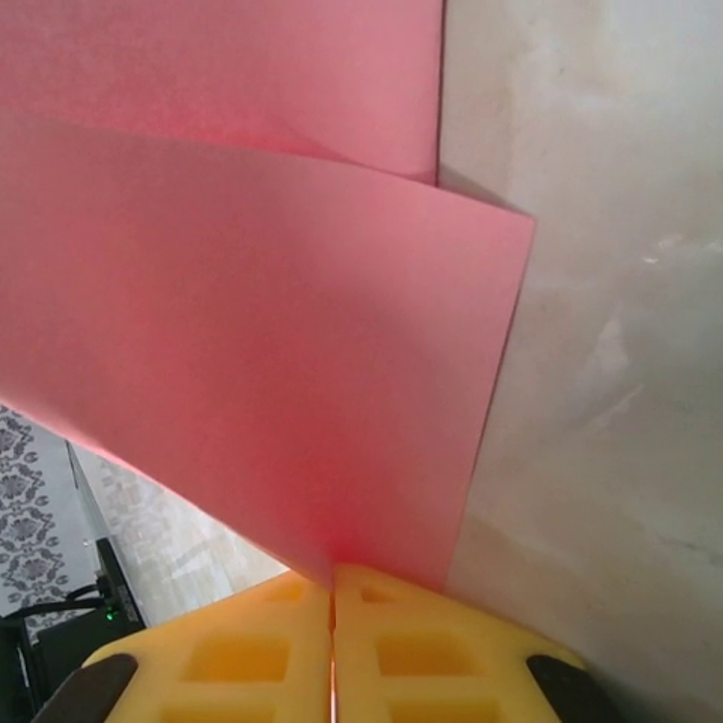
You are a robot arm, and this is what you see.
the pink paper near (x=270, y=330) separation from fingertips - 4.5 cm
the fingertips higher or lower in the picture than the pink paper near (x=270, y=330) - lower
